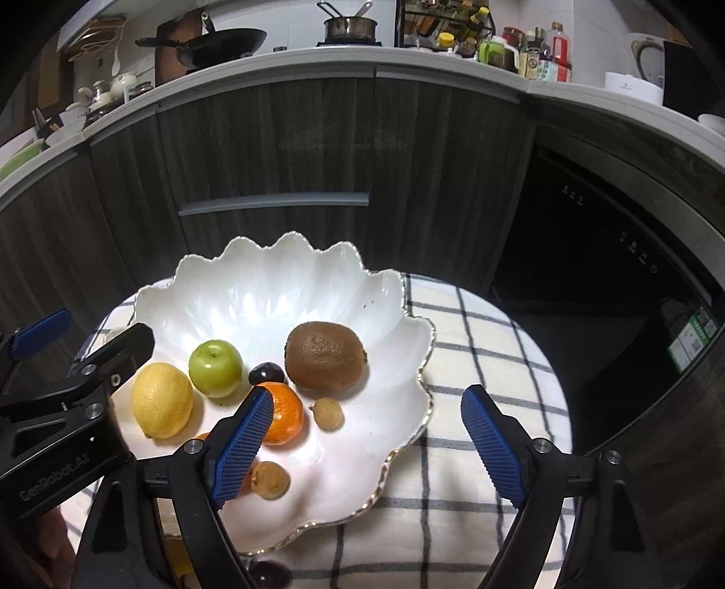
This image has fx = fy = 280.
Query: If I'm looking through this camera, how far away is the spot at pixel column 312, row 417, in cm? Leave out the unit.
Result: 21.0
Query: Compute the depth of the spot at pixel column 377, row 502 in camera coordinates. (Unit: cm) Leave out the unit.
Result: 16.9
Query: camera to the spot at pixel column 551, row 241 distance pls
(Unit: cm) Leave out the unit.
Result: 51.1
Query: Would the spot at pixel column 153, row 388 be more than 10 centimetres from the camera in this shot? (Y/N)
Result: Y.
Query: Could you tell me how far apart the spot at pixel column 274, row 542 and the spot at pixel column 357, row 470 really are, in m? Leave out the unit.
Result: 0.075
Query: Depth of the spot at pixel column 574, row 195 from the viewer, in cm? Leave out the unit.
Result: 40.2
